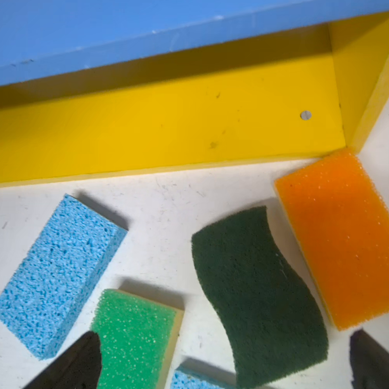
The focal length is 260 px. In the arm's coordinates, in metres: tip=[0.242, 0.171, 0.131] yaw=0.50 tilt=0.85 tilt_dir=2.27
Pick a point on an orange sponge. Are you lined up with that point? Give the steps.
Orange sponge: at (354, 235)
Going straight down, the gripper lands at: (254, 320)
Offset right in the picture ≈ 0.075 m
Offset up in the picture ≈ 0.052 m
Picture right, in the arm's axes = (cos(yaw), sin(yaw)) = (cos(0.50), sin(0.50)) = (0.878, 0.479)
Picture up, in the arm's axes = (-sin(yaw), cos(yaw)) = (-0.479, 0.878)
Move = offset right × picture right + offset up × picture up = 0.075 × (0.878, 0.479) + 0.052 × (-0.479, 0.878) = (0.041, 0.082) m
Target = tip + move = (0.242, 0.171) + (0.041, 0.082) = (0.283, 0.253) m
Length of the move = √(0.041² + 0.082²) = 0.092 m
Lined up (within 0.02 m)? 0.092 ≥ 0.02, so no
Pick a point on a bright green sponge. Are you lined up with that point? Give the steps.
Bright green sponge: at (132, 353)
Going straight down, the gripper lands at: (254, 320)
Offset right in the picture ≈ -0.096 m
Offset up in the picture ≈ -0.023 m
Picture right, in the arm's axes = (cos(yaw), sin(yaw)) = (cos(0.50), sin(0.50)) = (0.878, 0.479)
Picture up, in the arm's axes = (-sin(yaw), cos(yaw)) = (-0.479, 0.878)
Move = offset right × picture right + offset up × picture up = -0.096 × (0.878, 0.479) + (-0.023) × (-0.479, 0.878) = (-0.073, -0.066) m
Target = tip + move = (0.242, 0.171) + (-0.073, -0.066) = (0.169, 0.105) m
Length of the move = √((-0.073)² + (-0.066)²) = 0.098 m
Lined up (within 0.02 m)? 0.098 ≥ 0.02, so no
